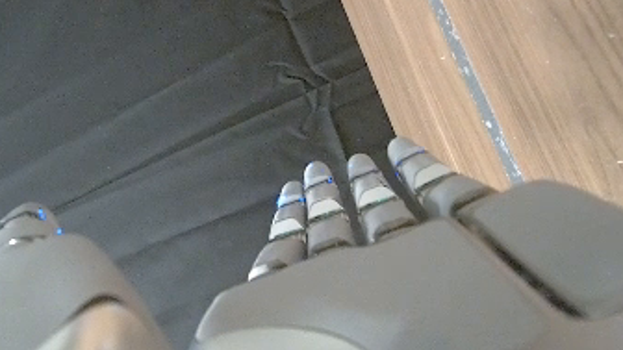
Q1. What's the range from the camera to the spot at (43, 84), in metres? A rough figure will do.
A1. 0.59 metres

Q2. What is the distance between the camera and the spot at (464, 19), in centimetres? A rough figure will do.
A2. 28 centimetres

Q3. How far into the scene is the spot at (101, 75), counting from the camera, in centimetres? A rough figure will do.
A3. 58 centimetres

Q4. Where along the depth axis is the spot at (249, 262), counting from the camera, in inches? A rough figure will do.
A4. 21 inches

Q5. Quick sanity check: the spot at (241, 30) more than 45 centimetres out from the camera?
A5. Yep

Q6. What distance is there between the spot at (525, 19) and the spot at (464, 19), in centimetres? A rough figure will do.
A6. 6 centimetres

